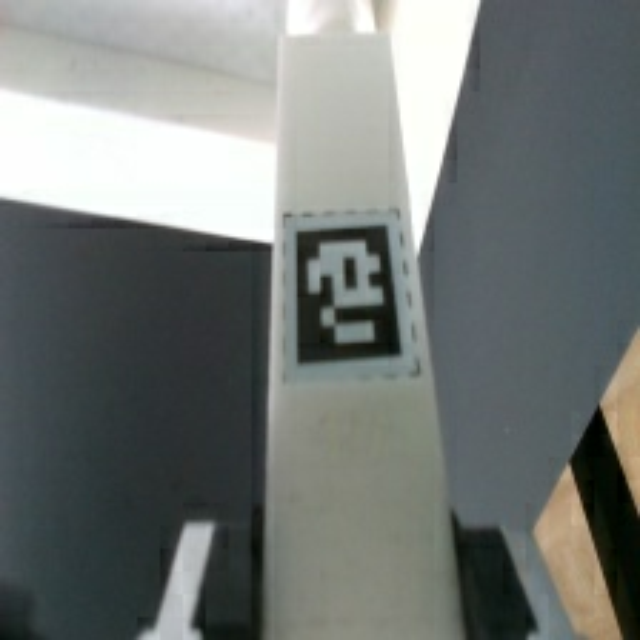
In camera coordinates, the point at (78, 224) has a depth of 21.5 centimetres.
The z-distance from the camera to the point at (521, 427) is 29.9 centimetres.
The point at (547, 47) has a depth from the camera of 19.4 centimetres.
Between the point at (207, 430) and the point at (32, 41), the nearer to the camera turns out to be the point at (32, 41).
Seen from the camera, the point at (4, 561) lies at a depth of 32.4 centimetres.
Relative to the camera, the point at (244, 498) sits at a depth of 31.2 centimetres.
